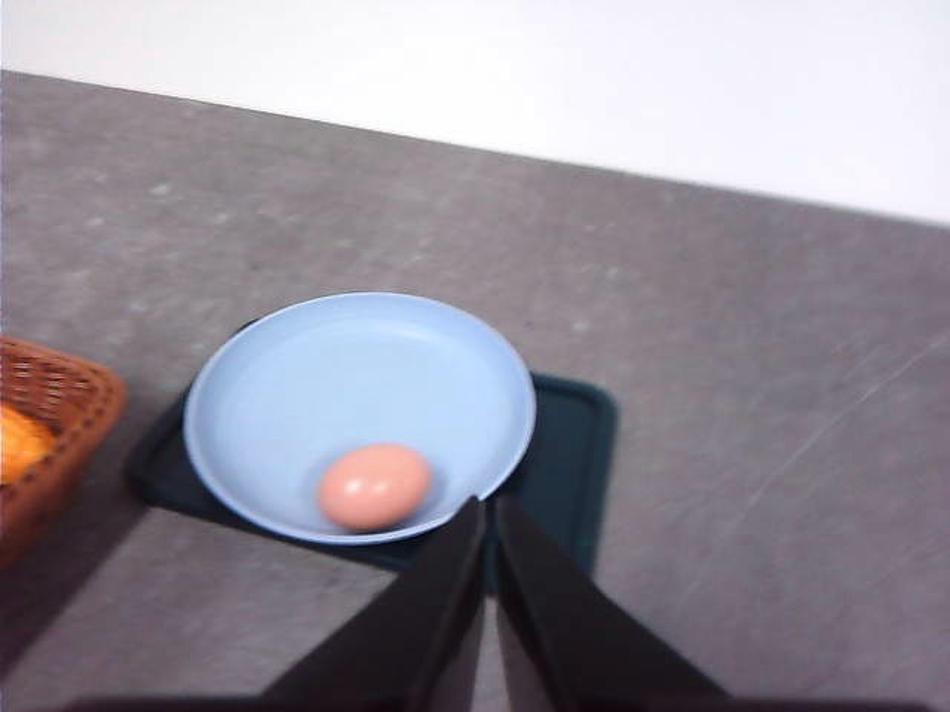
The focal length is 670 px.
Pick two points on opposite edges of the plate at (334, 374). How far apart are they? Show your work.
True span ~ 19.7 cm
Edges: (184, 418), (533, 418)
Span in pixels = 533 - 184 = 349 px
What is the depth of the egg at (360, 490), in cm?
33.8
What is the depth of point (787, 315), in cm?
55.3
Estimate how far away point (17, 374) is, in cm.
37.3
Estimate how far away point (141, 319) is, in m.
0.490
